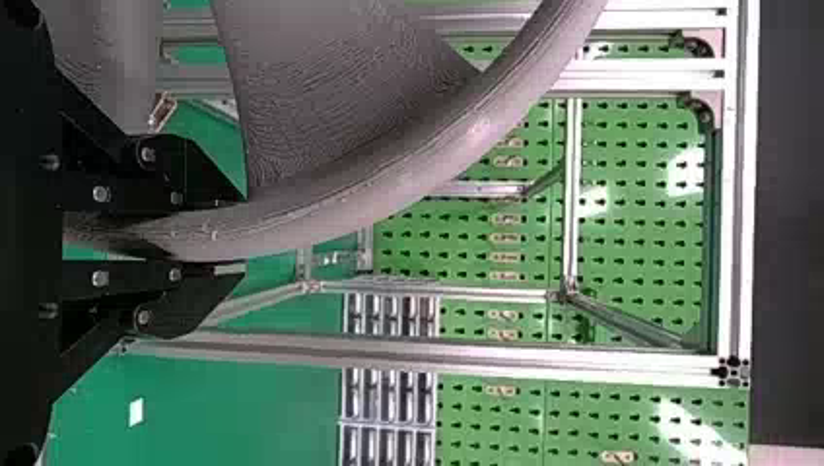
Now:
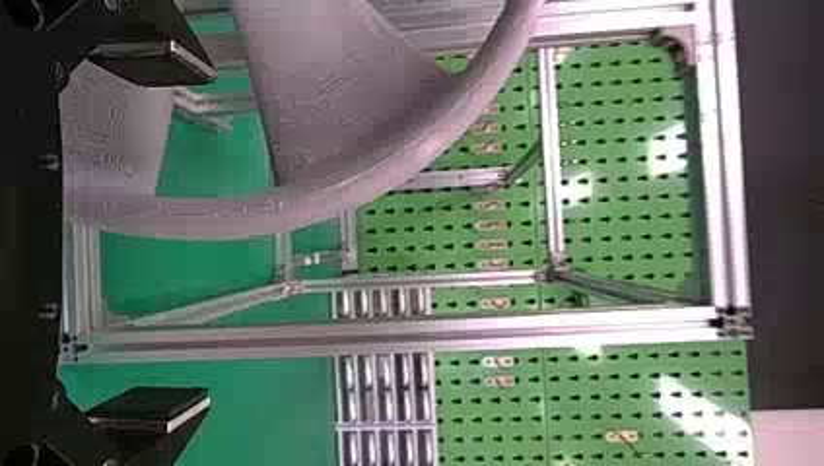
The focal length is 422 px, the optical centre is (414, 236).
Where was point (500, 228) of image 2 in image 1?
[514, 241]
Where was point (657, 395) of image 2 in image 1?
[656, 419]
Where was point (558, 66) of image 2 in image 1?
hidden
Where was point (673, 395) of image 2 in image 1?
[672, 420]
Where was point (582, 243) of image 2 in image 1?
[594, 263]
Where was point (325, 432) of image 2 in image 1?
[327, 425]
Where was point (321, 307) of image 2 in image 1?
[334, 305]
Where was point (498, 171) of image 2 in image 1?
[517, 185]
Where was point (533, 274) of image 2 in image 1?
[543, 294]
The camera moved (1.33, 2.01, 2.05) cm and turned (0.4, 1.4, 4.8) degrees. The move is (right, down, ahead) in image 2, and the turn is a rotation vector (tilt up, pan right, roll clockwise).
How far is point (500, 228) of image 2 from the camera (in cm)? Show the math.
In image 1: (514, 241)
Lens distortion: small
With the camera's turn undone = (514, 241) rotated by (-0.4, -1.4, -4.8) degrees = (503, 236)
Parallax in y = 236 − 228 = 8 px, too small to triangulate
Estimated depth ≈ 107.7 cm
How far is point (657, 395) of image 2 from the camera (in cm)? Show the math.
In image 1: (656, 419)
Lens distortion: small
With the camera's turn undone = (656, 419) rotated by (-0.4, -1.4, -4.8) degrees = (657, 400)
Parallax in y = 400 − 395 = 5 px, too small to triangulate
Estimated depth ≈ 104.7 cm
